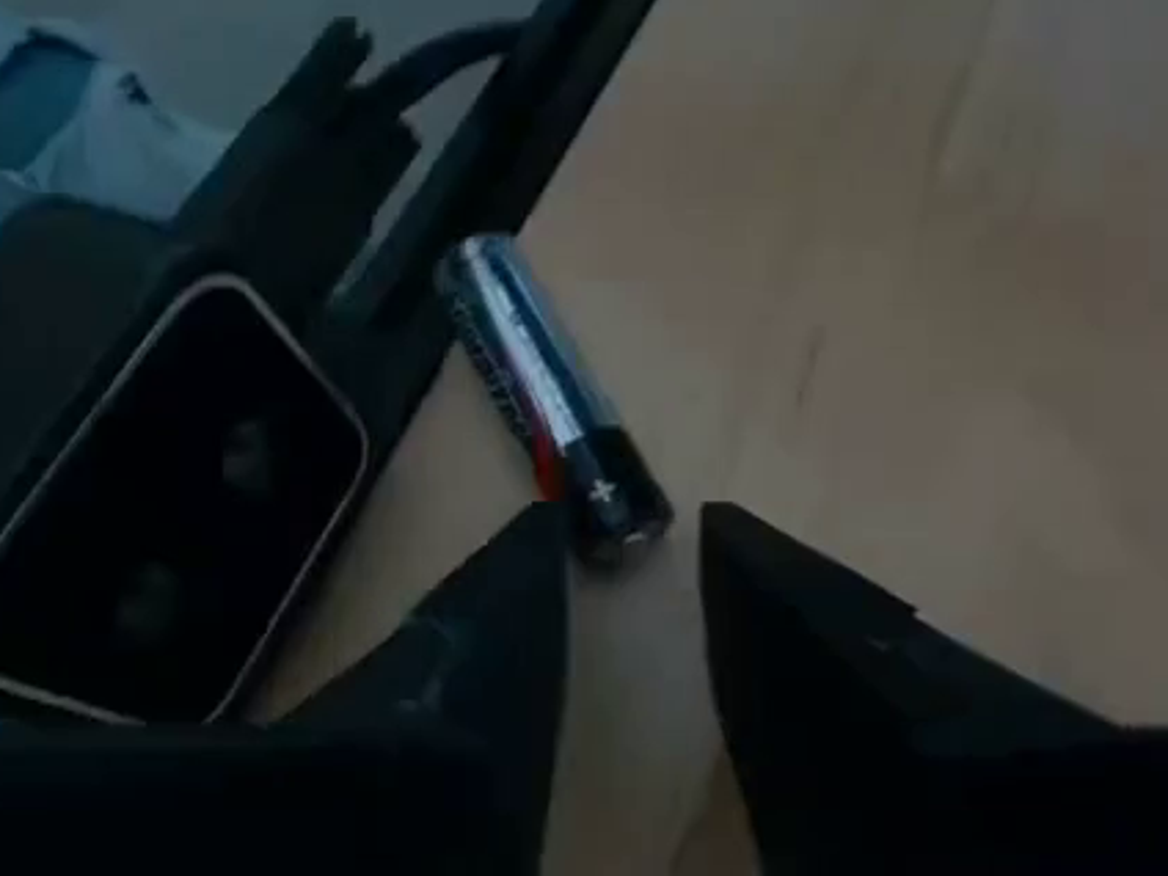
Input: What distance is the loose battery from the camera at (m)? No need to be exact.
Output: ~0.12 meters.
